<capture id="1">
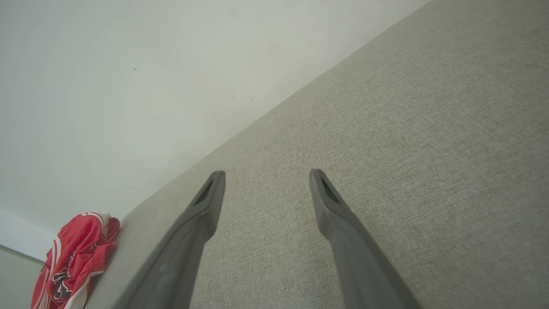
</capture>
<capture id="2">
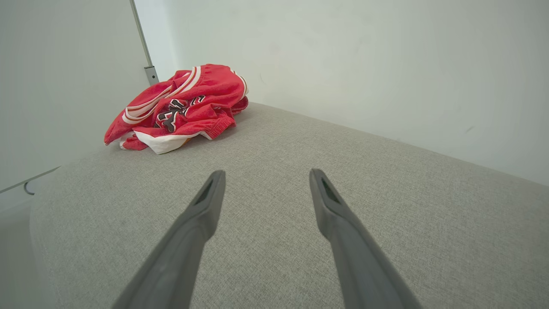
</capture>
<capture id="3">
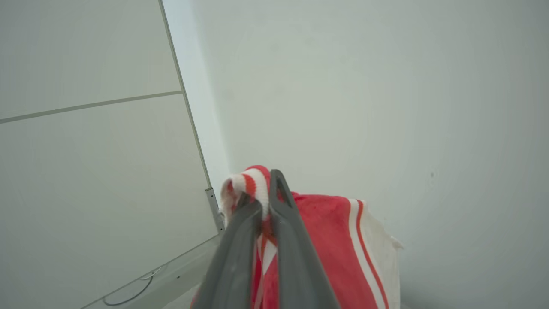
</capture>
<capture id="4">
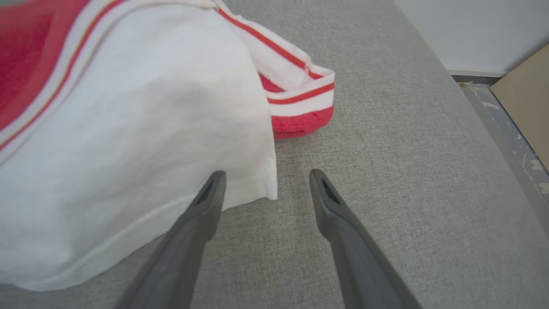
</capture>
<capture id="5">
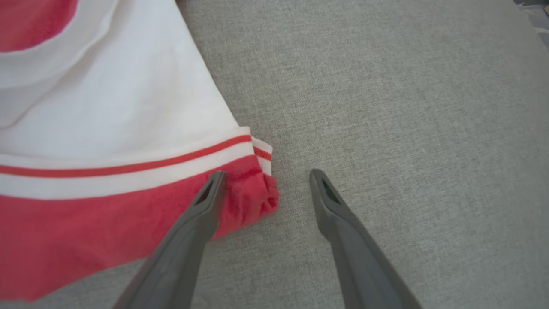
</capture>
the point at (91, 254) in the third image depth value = 84 cm
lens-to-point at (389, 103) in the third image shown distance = 45 cm
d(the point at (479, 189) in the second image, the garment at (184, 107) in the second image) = 43 cm
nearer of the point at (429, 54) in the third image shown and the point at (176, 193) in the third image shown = the point at (429, 54) in the third image shown
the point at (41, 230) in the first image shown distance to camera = 91 cm
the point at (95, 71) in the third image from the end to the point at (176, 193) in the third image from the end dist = 57 cm
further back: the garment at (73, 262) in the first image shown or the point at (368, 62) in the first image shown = the garment at (73, 262) in the first image shown
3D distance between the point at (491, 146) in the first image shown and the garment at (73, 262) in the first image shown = 65 cm
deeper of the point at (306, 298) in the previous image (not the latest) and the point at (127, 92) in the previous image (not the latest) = the point at (306, 298) in the previous image (not the latest)
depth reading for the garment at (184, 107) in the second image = 36 cm
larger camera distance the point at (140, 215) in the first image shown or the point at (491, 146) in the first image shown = the point at (140, 215) in the first image shown
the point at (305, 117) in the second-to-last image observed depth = 11 cm
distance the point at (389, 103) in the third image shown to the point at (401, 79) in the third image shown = 5 cm
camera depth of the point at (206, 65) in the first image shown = 53 cm
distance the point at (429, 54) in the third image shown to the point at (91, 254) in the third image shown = 127 cm
